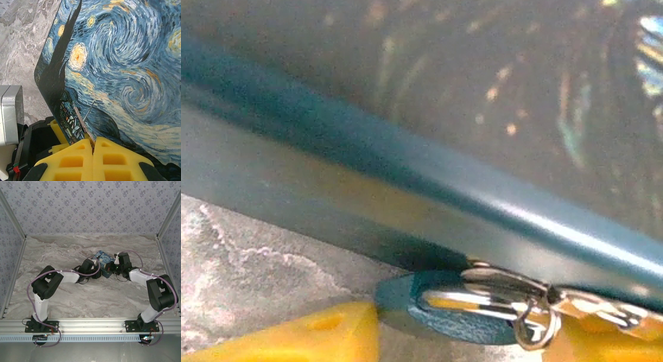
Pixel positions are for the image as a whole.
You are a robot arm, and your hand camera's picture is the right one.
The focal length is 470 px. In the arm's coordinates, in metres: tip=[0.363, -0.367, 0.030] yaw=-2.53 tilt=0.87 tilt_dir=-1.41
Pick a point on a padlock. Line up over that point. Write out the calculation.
Padlock: pixel (447, 308)
Where the gripper would land: (453, 323)
Gap right in the picture ≈ -0.009 m
Gap up in the picture ≈ 0.004 m
Picture right, in the arm's axes = (cos(yaw), sin(yaw)) = (cos(-2.53), sin(-2.53)) = (-0.819, -0.574)
Picture up, in the arm's axes = (-sin(yaw), cos(yaw)) = (0.574, -0.819)
Move = gap right × picture right + gap up × picture up = -0.009 × (-0.819, -0.574) + 0.004 × (0.574, -0.819) = (0.010, 0.002) m
Target = tip + move = (0.363, -0.367) + (0.010, 0.002) = (0.373, -0.365) m
Distance to move = √(0.010² + 0.002²) = 0.010 m
Already lined up (within 0.02 m)? 0.010 < 0.02, so yes
